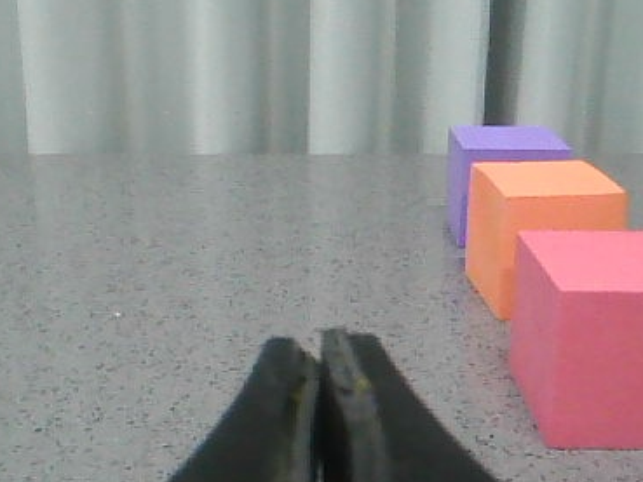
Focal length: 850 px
Operator: Say whether pixel (446, 108) is located less than 1000 millimetres from the camera that shot this. Answer yes or no.
Robot: Yes.
Operator: From this vantage point, how far off is pixel (39, 409)? Roughly is fine. Tell me briefly.
Robot: That's 329 millimetres.
Operator: Say the depth of pixel (227, 141). Roughly is fine. Tell me briefly.
Robot: I'd say 713 millimetres.
Operator: Relative to the camera, is pixel (161, 437) farther off than pixel (169, 322)? Answer yes or no.
Robot: No.
